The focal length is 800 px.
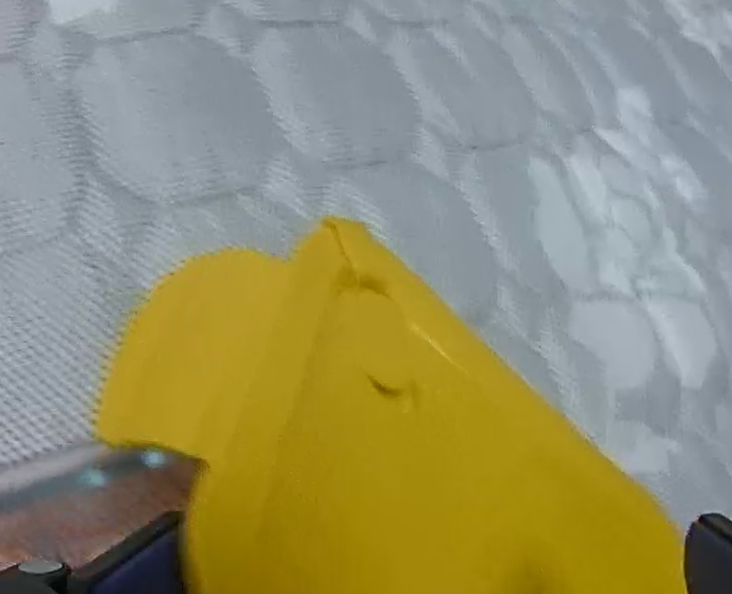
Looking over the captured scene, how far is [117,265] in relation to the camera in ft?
0.778

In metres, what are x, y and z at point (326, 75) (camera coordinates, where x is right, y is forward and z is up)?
(-0.017, 0.316, 0.090)

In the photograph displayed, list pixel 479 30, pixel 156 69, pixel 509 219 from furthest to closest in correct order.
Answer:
pixel 479 30 > pixel 509 219 > pixel 156 69

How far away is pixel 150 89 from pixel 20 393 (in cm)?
12.2

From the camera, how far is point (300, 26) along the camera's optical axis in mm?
323

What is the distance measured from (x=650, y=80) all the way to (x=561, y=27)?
0.219 ft

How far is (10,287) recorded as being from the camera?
0.219 meters

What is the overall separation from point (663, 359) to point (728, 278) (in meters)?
0.087

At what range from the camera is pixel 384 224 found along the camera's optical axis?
0.959 ft

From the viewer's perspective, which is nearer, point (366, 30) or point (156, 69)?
point (156, 69)

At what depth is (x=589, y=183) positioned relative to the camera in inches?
14.22

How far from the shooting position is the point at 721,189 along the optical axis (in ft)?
1.378

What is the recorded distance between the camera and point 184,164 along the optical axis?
10.45 inches

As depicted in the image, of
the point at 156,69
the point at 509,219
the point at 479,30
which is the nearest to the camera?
the point at 156,69

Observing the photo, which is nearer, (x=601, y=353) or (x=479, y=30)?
(x=601, y=353)

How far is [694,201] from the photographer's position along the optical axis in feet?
1.309

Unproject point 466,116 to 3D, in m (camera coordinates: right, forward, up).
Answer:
(0.043, 0.343, 0.080)

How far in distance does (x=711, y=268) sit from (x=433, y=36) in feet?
0.591

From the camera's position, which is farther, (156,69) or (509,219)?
(509,219)

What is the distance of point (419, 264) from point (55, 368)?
137mm

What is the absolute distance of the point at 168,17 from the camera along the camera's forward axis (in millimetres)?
292

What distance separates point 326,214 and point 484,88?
0.398 ft

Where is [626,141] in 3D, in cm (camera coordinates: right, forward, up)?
(13.4, 39.4, 8.2)
